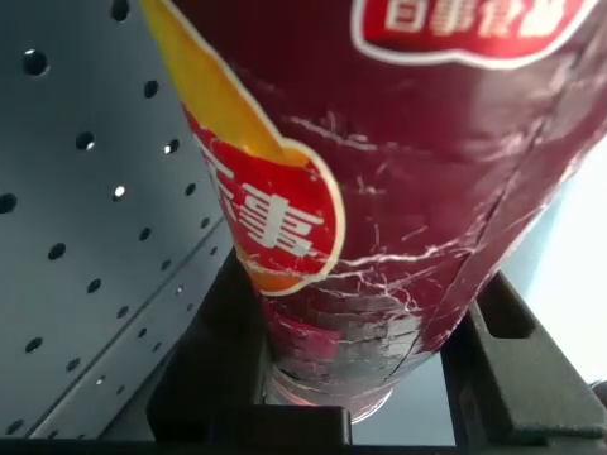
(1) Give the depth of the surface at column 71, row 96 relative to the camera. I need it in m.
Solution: approx. 0.096 metres
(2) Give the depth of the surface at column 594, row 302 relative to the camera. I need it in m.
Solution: approx. 0.242 metres
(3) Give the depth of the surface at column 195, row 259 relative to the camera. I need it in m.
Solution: approx. 0.186 metres
